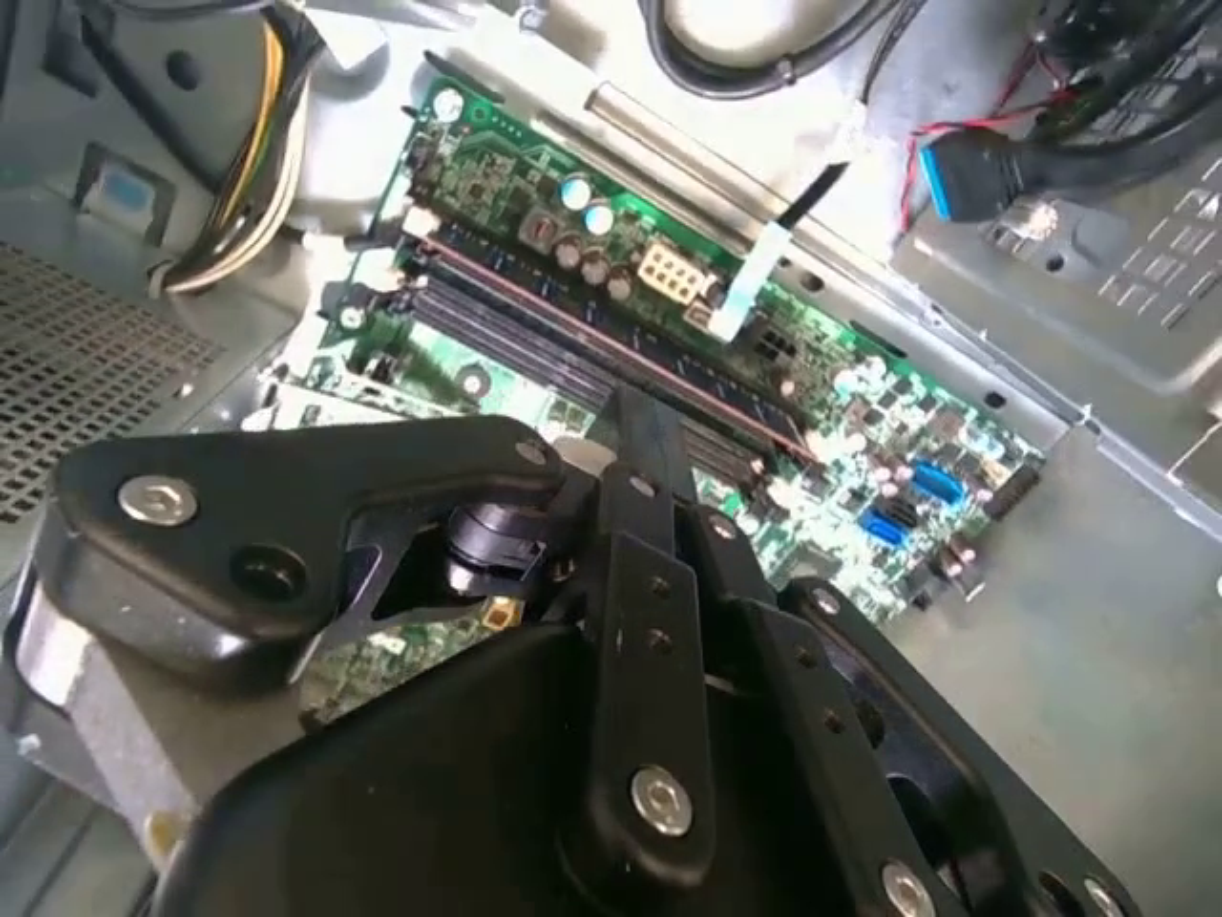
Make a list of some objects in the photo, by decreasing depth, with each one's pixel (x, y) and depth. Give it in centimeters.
green motherboard: [881, 482]; 27.3 cm
red wire: [999, 119]; 22.8 cm
black cable: [701, 77]; 22.1 cm
black cable: [113, 65]; 21.4 cm
black cable: [888, 37]; 20.5 cm
black cable connector: [972, 174]; 19.1 cm

